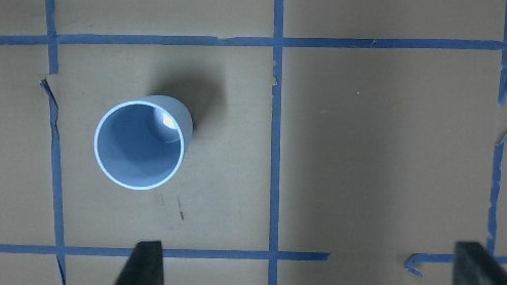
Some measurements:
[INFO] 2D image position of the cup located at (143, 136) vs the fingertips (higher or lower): higher
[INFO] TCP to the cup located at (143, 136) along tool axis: 34.1 cm
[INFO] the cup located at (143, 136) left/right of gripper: left
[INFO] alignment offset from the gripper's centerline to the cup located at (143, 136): left by 14.7 cm and down by 3.9 cm
